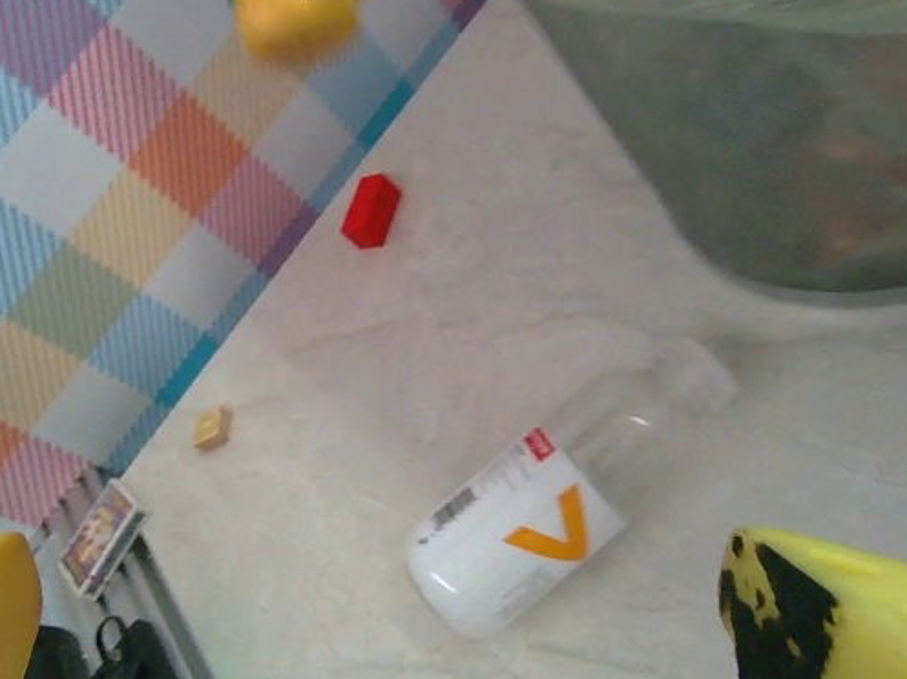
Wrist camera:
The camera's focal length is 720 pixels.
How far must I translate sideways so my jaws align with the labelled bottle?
Close to 7.2 cm right.

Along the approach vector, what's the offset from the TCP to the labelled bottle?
The labelled bottle: 19.2 cm.

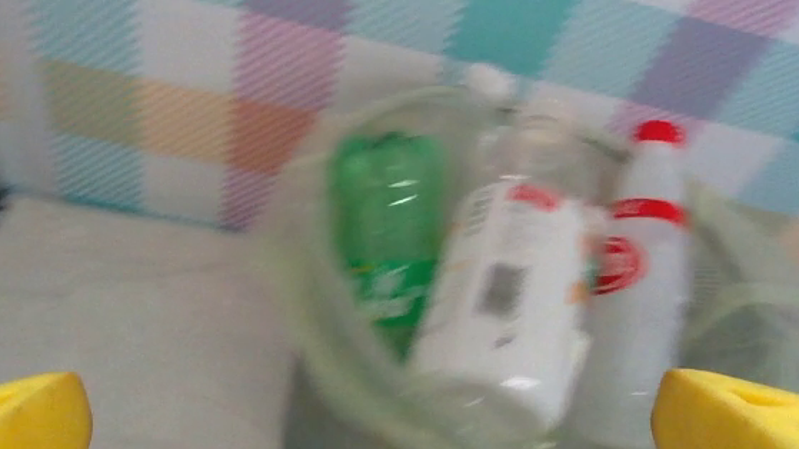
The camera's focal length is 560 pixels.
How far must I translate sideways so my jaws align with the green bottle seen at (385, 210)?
Close to 0.9 cm right.

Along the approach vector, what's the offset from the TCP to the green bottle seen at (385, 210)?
The green bottle seen at (385, 210): 18.4 cm.

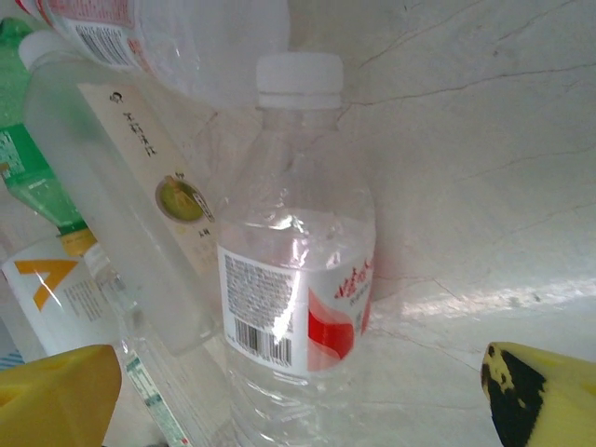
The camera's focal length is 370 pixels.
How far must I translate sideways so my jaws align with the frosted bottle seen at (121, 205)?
Close to 9.3 cm left.

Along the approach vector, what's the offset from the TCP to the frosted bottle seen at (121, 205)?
The frosted bottle seen at (121, 205): 10.9 cm.

